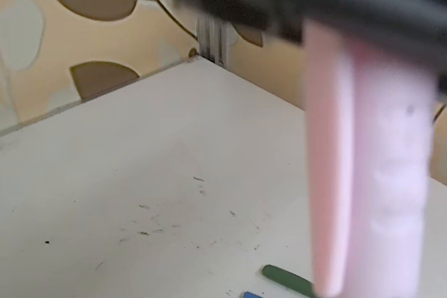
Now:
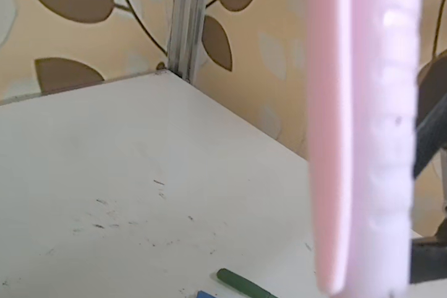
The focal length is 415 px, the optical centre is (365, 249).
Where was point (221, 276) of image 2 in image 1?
[267, 272]
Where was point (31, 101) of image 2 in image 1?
[72, 110]
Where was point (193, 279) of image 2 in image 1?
[239, 279]
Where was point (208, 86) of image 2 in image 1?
[241, 67]
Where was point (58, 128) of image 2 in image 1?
[98, 135]
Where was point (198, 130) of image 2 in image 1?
[233, 117]
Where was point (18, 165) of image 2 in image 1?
[63, 179]
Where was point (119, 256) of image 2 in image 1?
[165, 262]
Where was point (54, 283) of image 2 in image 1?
out of view
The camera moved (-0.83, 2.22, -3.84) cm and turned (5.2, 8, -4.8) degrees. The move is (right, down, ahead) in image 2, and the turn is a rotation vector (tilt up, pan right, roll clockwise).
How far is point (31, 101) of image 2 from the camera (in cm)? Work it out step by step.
Match in image 1: (72, 110)
Lens distortion: small, but non-square pixels can throw off triangulation
Depth ≈ 52.1 cm
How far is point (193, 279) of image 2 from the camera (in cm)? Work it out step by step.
Match in image 1: (239, 279)
Lens distortion: small
Without the rotation = (239, 279) rotated by (-5.2, -8, 4.8) degrees = (167, 306)
Shift in y = 306 − 279 = 27 px
Pixels from centre = 306 − 249 = 57 px
Depth = (focal length × move down − pixels from centre × move ahead) / shift = (415 × 2.22 − 57 × (-3.84)) / 27 = (921.3 − (-218.88)) / 27 = 1140.18 / 27 = 42.2 cm
